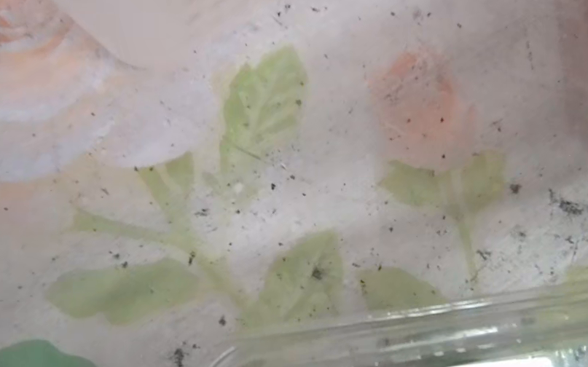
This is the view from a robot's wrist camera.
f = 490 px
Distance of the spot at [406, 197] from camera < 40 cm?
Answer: yes
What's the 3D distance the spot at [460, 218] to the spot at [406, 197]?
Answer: about 2.1 cm
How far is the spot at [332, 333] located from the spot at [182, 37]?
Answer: about 10.7 cm
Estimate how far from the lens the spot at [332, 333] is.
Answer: about 16.0 cm
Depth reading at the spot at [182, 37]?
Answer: about 17.5 cm
